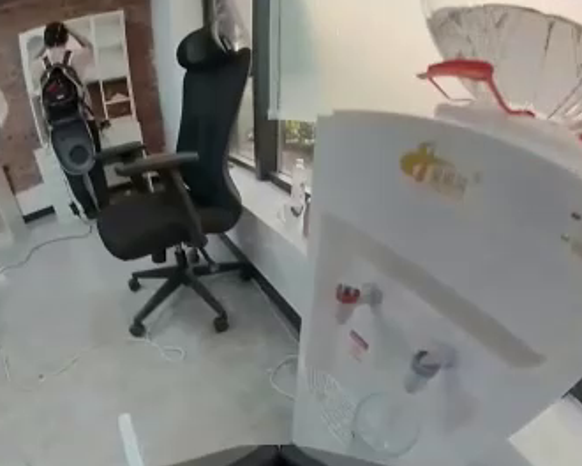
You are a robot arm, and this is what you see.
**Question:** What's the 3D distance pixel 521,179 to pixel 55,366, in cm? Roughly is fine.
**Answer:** 150 centimeters.

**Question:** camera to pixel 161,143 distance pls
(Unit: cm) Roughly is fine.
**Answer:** 286 centimeters.

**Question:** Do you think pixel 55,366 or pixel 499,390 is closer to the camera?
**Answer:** Pixel 499,390.

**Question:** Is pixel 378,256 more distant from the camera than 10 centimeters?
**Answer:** Yep.

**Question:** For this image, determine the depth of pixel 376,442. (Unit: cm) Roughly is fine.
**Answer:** 30 centimeters.

